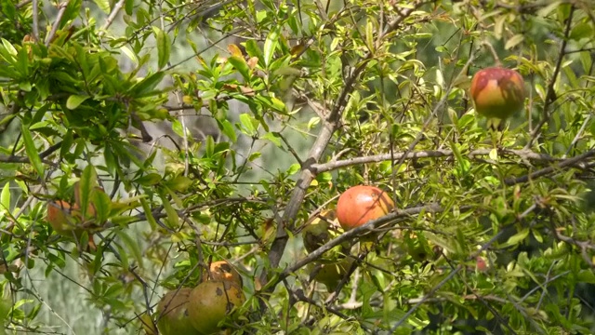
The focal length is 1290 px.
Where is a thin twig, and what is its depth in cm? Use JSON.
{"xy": [552, 83], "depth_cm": 156.8}
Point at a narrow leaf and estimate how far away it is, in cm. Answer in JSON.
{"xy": [32, 151], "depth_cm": 159.8}
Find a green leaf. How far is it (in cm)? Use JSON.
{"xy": [85, 188], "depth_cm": 154.8}
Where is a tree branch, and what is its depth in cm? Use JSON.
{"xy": [425, 154], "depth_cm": 180.9}
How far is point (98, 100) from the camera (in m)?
1.614
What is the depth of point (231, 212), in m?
2.093
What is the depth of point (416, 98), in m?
2.111
